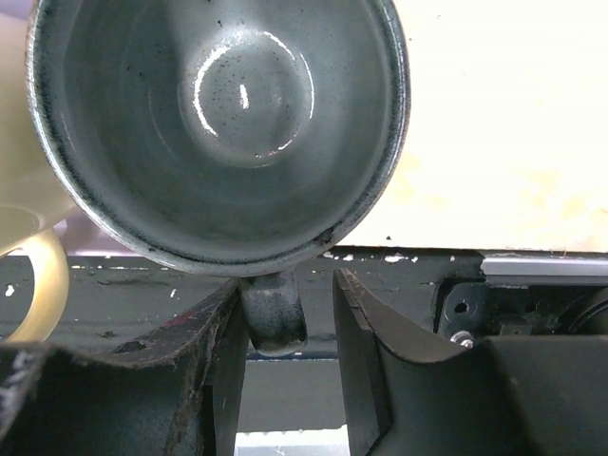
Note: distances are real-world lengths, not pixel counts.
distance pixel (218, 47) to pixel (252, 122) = 1.0 inches
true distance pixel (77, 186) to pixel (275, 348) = 2.7 inches
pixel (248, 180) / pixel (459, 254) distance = 4.9 inches
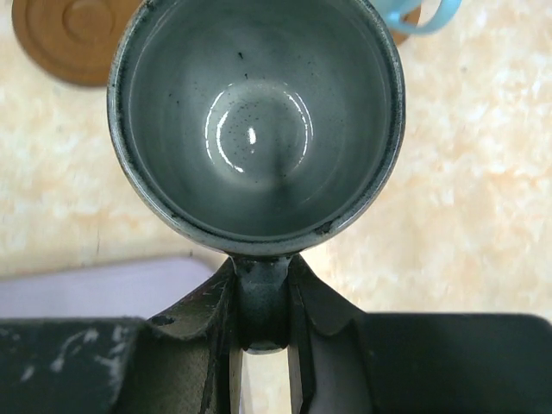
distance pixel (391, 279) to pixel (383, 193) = 2.8 inches
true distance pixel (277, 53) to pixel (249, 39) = 0.4 inches
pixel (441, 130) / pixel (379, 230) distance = 4.2 inches
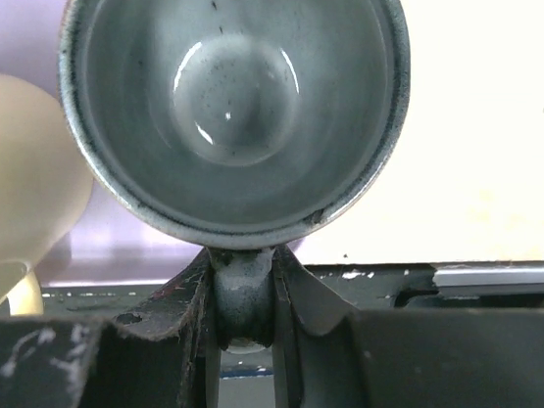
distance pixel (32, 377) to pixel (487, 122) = 8.5 inches
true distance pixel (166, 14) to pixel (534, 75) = 7.2 inches
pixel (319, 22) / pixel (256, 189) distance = 2.1 inches
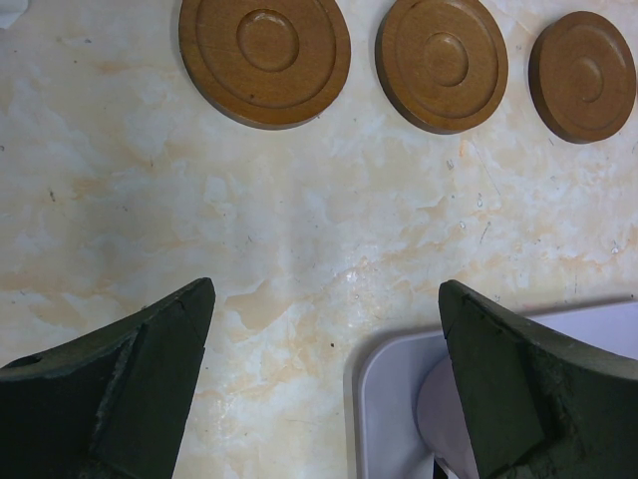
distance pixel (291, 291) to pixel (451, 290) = 5.5 inches
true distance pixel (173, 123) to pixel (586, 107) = 13.1 inches
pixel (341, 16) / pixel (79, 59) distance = 6.5 inches
